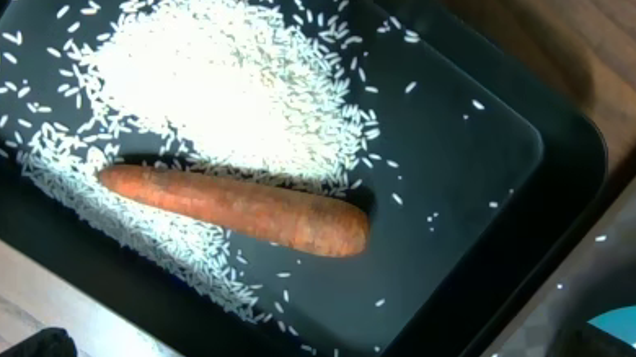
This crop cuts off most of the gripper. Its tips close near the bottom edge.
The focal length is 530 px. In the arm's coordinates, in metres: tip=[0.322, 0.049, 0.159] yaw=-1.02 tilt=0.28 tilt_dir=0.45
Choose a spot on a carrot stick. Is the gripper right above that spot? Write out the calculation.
Carrot stick: pixel (313, 224)
Going straight down, the gripper lands at: (301, 176)
Offset right in the image ≈ 0.007 m
Offset up in the image ≈ -0.018 m
Image right, in the arm's axes = (cos(yaw), sin(yaw)) = (cos(-1.02), sin(-1.02)) = (0.523, -0.852)
Image up, in the arm's axes = (-sin(yaw), cos(yaw)) = (0.852, 0.523)
Move = offset right · image right + offset up · image up = 0.007 · (0.523, -0.852) + (-0.018) · (0.852, 0.523) = (-0.012, -0.015) m
Target = tip + move = (0.322, 0.049) + (-0.012, -0.015) = (0.310, 0.034) m
Distance to move = √((-0.012)² + (-0.015)²) = 0.019 m
Lined up (within 0.02 m)? 0.019 < 0.02, so yes
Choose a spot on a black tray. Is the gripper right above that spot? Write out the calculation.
Black tray: pixel (450, 274)
Going straight down, the gripper lands at: (301, 176)
Offset right in the image ≈ 0.077 m
Offset up in the image ≈ -0.051 m
Image right, in the arm's axes = (cos(yaw), sin(yaw)) = (cos(-1.02), sin(-1.02)) = (0.523, -0.852)
Image up, in the arm's axes = (-sin(yaw), cos(yaw)) = (0.852, 0.523)
Move = offset right · image right + offset up · image up = 0.077 · (0.523, -0.852) + (-0.051) · (0.852, 0.523) = (-0.003, -0.092) m
Target = tip + move = (0.322, 0.049) + (-0.003, -0.092) = (0.319, -0.043) m
Distance to move = √((-0.003)² + (-0.092)²) = 0.092 m
Lined up (within 0.02 m)? 0.092 ≥ 0.02, so no
